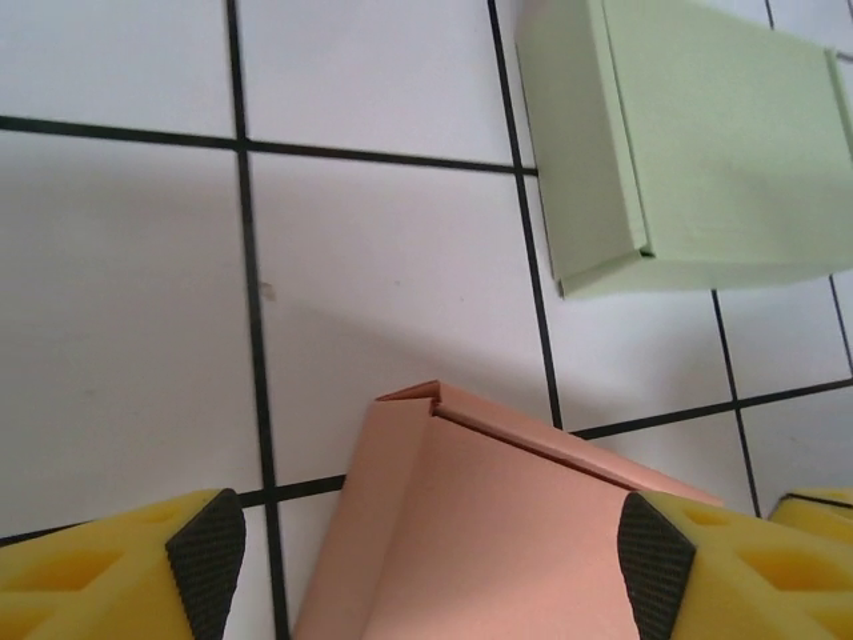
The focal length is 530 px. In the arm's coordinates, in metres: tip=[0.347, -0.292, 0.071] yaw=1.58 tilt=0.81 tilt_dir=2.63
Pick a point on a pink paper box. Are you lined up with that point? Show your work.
Pink paper box: at (493, 535)
Where the gripper would land if lowered vertically: (343, 492)
Offset right in the image ≈ 0.028 m
Offset up in the image ≈ -0.009 m
Image right, in the arm's axes = (cos(yaw), sin(yaw)) = (cos(1.58), sin(1.58)) = (-0.009, 1.000)
Image up, in the arm's axes = (-sin(yaw), cos(yaw)) = (-1.000, -0.009)
Move = offset right × image right + offset up × image up = 0.028 × (-0.009, 1.000) + (-0.009) × (-1.000, -0.009) = (0.009, 0.028) m
Goal = tip + move = (0.347, -0.292) + (0.009, 0.028) = (0.356, -0.264) m
Distance to move = √(0.009² + 0.028²) = 0.029 m
Lined up (within 0.02 m)? 0.029 ≥ 0.02, so no
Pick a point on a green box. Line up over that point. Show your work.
Green box: at (693, 160)
Where the gripper would land if lowered vertically: (343, 492)
Offset right in the image ≈ 0.110 m
Offset up in the image ≈ 0.106 m
Image right, in the arm's axes = (cos(yaw), sin(yaw)) = (cos(1.58), sin(1.58)) = (-0.009, 1.000)
Image up, in the arm's axes = (-sin(yaw), cos(yaw)) = (-1.000, -0.009)
Move = offset right × image right + offset up × image up = 0.110 × (-0.009, 1.000) + 0.106 × (-1.000, -0.009) = (-0.107, 0.109) m
Goal = tip + move = (0.347, -0.292) + (-0.107, 0.109) = (0.240, -0.183) m
Distance to move = √((-0.107)² + 0.109²) = 0.153 m
Already lined up (within 0.02 m)? 0.153 ≥ 0.02, so no
